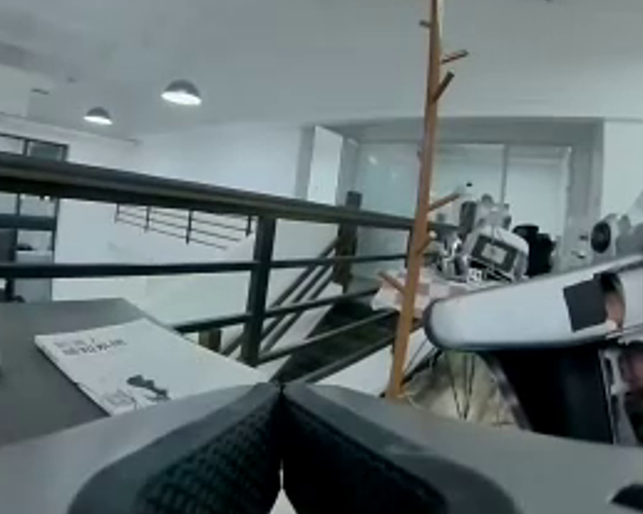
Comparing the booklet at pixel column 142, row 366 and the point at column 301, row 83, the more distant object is the point at column 301, row 83.
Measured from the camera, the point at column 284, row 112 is 460cm away.
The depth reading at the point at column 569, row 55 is 303cm.
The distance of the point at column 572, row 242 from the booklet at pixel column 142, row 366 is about 498cm.
